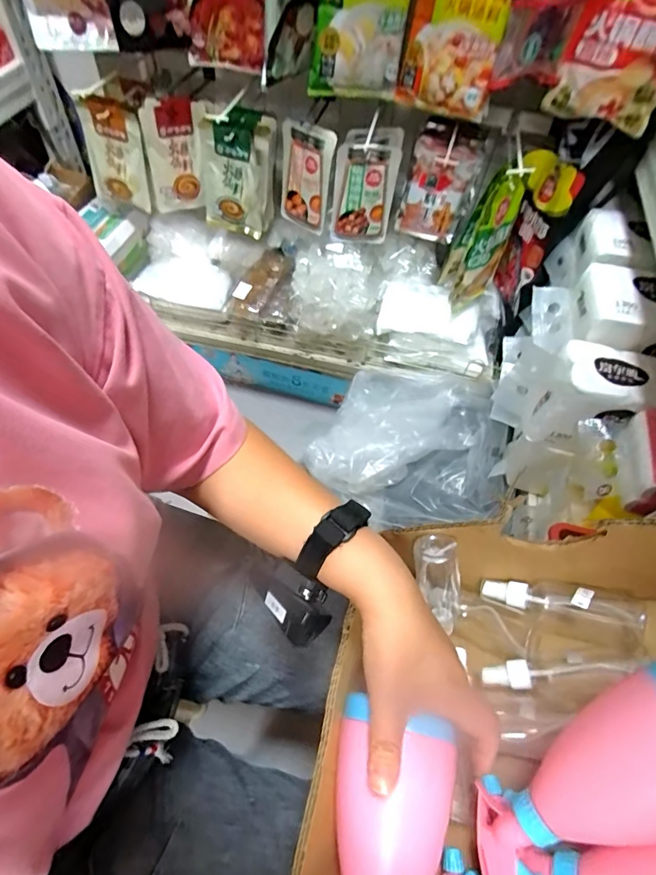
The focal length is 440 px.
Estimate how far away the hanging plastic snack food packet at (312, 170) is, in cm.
86.9
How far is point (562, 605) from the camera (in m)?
0.383
